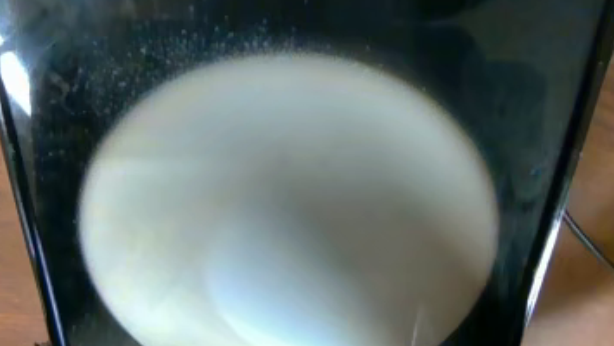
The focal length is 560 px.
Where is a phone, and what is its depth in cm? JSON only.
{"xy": [298, 49], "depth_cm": 6.1}
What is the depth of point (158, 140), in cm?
6.5
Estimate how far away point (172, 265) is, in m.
0.07
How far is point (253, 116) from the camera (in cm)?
6.4
